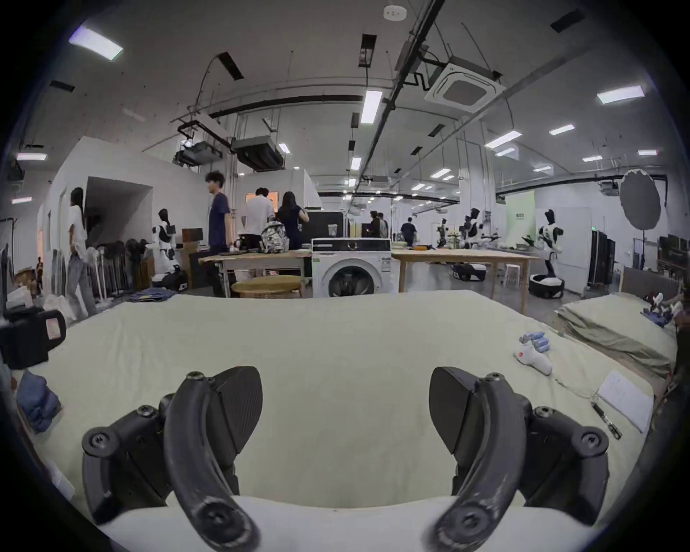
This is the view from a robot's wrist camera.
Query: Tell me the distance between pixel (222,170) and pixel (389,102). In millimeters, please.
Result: Best guess: 5073 millimeters.
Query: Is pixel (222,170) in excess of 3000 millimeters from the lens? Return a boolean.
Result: True
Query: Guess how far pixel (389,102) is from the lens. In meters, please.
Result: Roughly 3.069 meters from the viewpoint.
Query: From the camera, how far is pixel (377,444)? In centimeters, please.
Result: Somewhere near 24.5 centimeters.
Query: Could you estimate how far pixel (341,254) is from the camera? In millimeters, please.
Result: The camera is 1475 millimeters from pixel (341,254).
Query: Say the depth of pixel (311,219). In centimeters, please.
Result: Roughly 320.0 centimeters.
